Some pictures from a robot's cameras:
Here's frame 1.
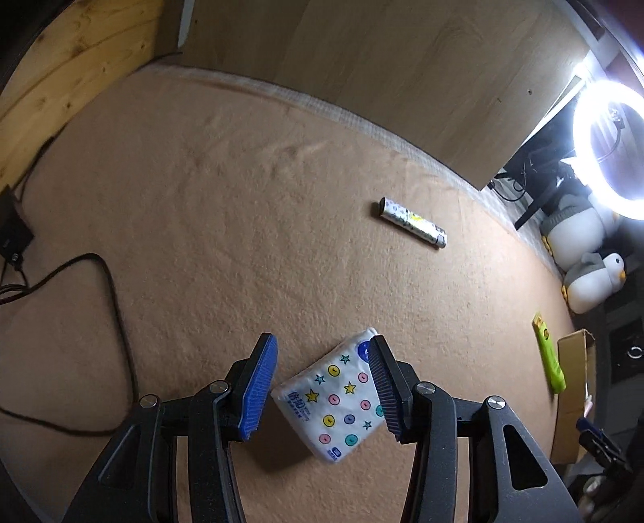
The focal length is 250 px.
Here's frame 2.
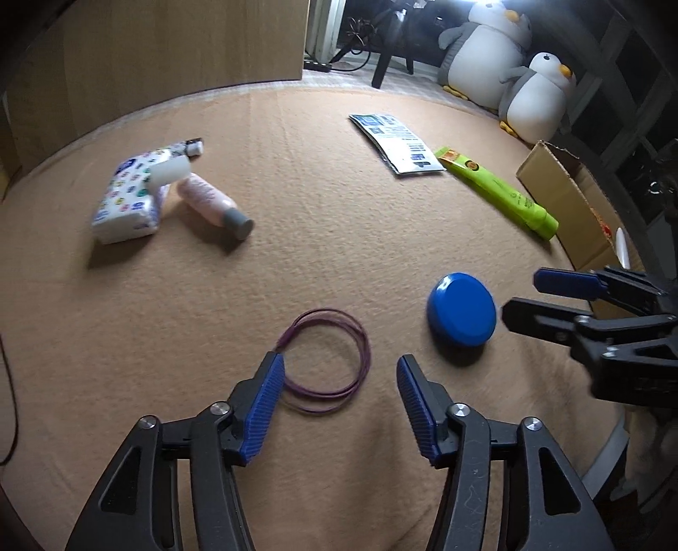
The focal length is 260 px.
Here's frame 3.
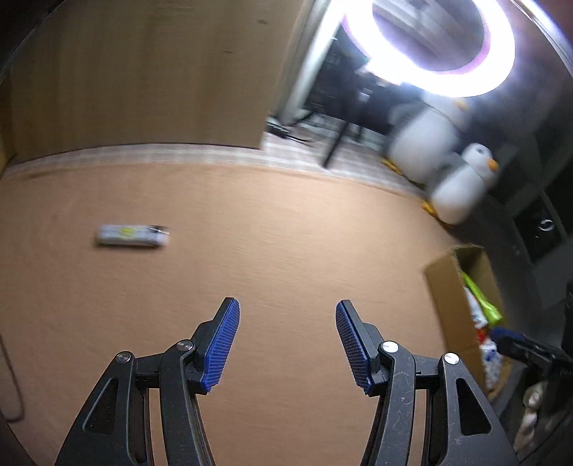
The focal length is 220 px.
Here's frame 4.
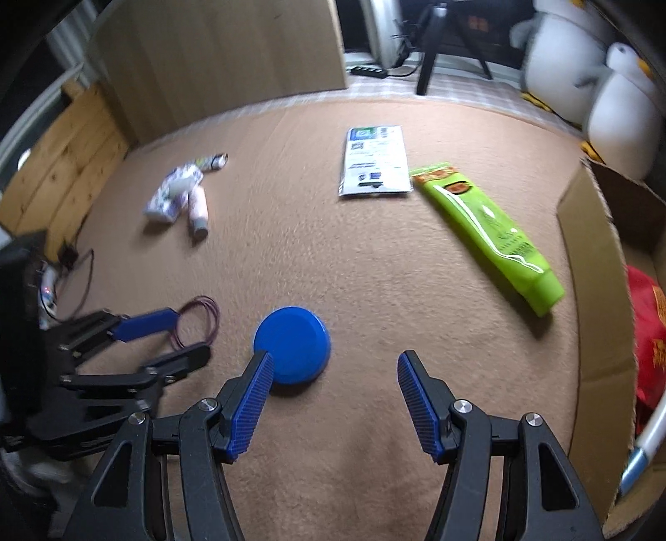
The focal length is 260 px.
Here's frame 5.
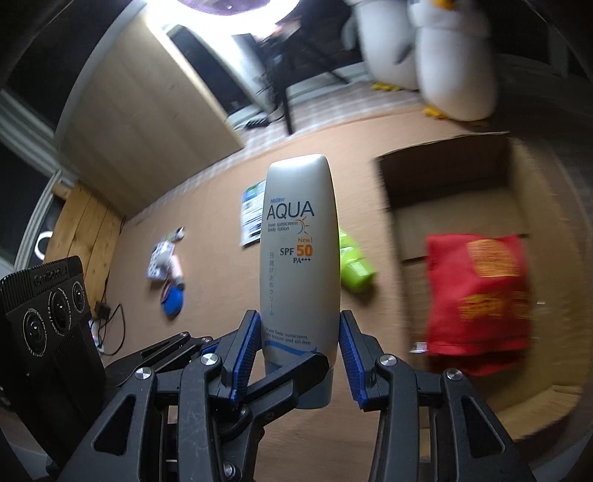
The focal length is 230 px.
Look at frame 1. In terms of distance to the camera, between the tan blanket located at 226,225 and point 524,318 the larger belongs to point 524,318.
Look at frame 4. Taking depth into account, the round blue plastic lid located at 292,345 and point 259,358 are 4.6 cm apart.
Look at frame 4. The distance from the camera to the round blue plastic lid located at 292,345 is 15.1 cm.
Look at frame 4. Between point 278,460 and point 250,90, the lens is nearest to point 278,460.
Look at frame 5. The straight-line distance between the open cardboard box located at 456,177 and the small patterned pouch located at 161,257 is 46.7 cm.
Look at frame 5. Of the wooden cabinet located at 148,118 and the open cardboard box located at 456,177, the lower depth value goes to the open cardboard box.
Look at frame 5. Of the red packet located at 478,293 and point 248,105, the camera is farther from point 248,105.
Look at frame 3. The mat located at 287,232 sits 26.2 cm from the camera.
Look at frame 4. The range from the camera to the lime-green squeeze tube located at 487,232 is 15.4 cm.
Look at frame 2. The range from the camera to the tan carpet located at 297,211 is 17.5 cm.
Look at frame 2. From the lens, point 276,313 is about 14.2 cm away.
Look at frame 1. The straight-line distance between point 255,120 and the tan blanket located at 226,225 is 14.4 cm.
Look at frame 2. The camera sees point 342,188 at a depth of 19.2 cm.
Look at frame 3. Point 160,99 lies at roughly 23.0 cm from the camera.
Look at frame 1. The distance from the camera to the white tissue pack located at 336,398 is 12.3 cm.
